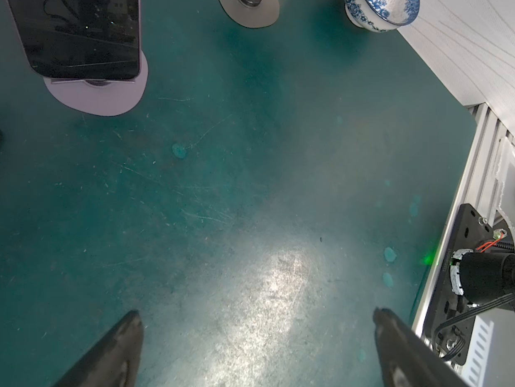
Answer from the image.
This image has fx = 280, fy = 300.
**Splitting the image down the middle, would the left piece hold less or more of the lilac round stand at pixel (x=109, y=99) than the right piece?**
More.

**If someone accidentally deleted half the image and the lilac round stand at pixel (x=109, y=99) survived, which half went, right or left?**
Right.

